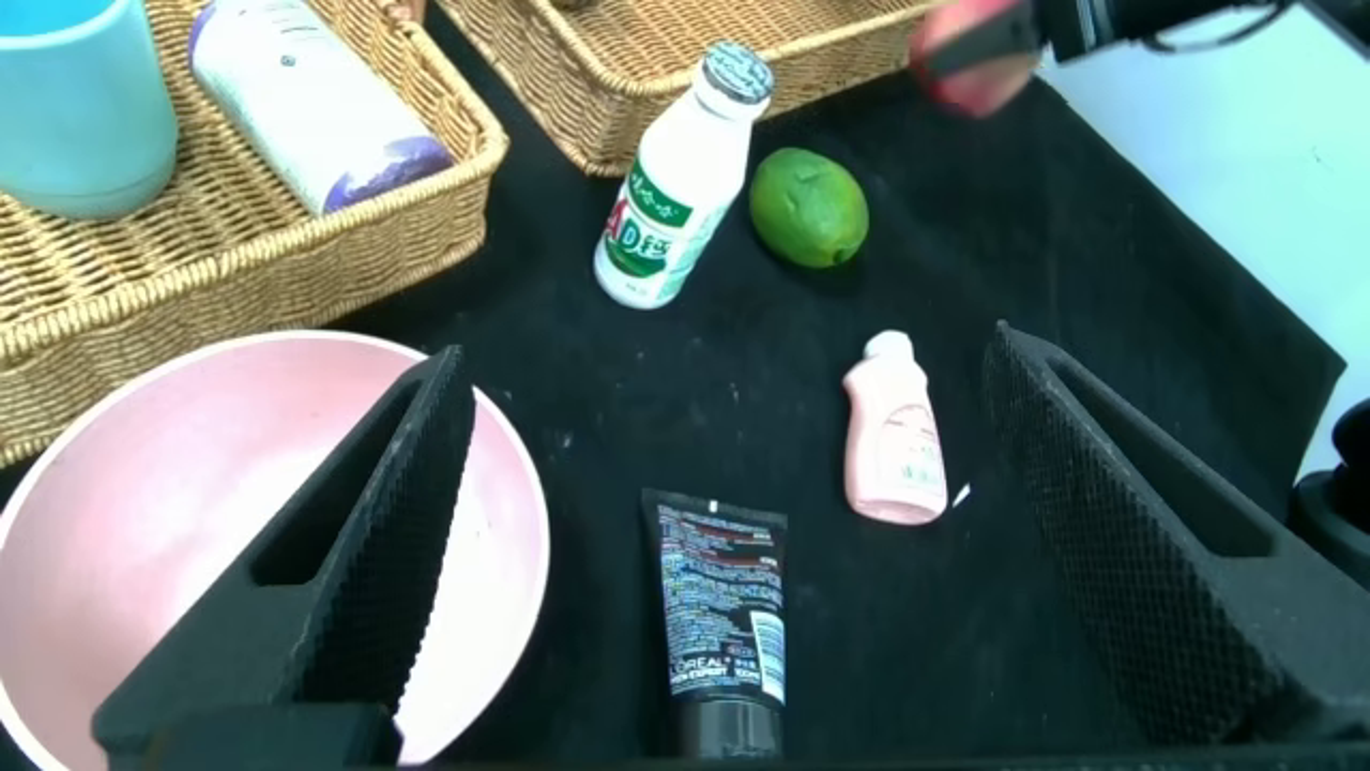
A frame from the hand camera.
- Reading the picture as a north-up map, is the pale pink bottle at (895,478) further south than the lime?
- yes
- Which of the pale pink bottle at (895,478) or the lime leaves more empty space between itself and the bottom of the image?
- the lime
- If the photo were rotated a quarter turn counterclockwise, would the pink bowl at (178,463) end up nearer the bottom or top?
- bottom
